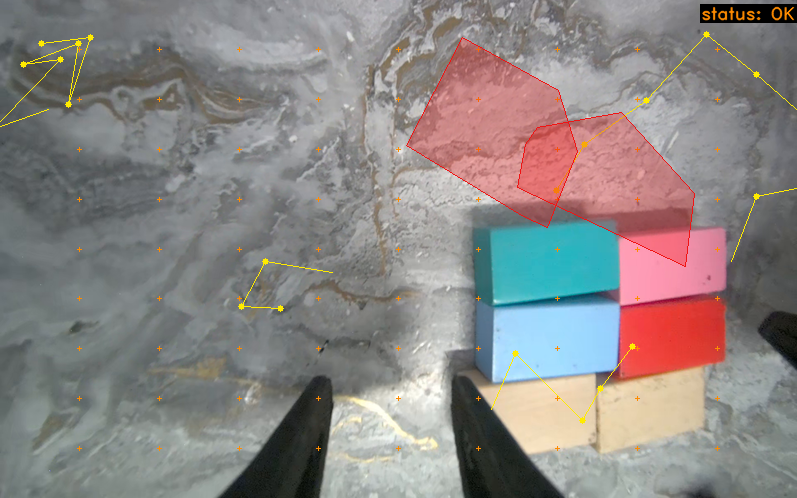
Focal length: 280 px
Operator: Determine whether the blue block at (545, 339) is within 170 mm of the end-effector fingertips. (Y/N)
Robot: Y
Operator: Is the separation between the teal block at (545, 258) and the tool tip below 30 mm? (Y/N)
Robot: N
